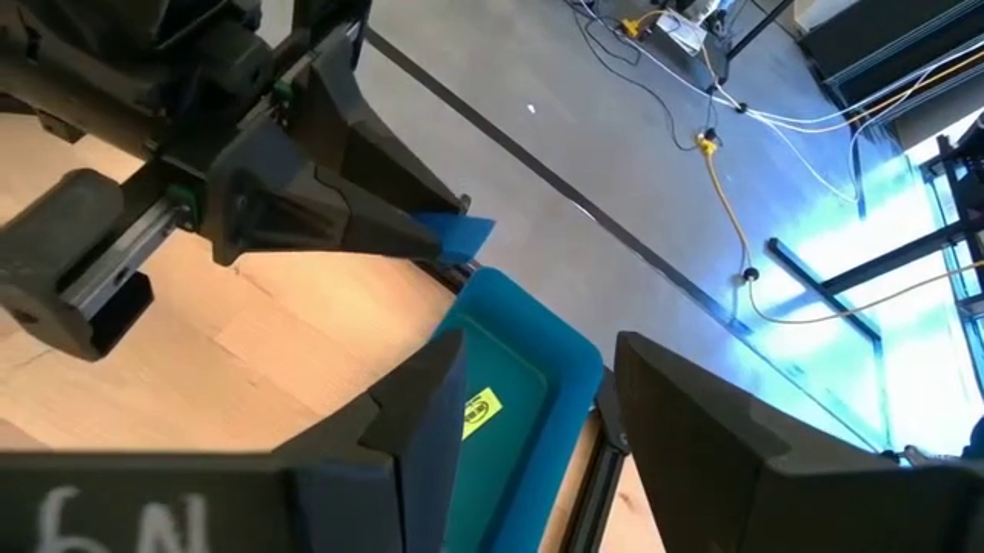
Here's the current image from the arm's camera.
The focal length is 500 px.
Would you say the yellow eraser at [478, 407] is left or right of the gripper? left
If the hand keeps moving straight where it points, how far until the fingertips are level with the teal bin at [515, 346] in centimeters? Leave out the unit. 28.6
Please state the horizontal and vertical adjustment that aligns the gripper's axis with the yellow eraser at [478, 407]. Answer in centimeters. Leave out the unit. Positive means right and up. [-2.0, -17.9]
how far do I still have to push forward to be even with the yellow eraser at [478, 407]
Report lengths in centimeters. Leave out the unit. 23.4
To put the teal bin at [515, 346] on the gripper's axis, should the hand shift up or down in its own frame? down
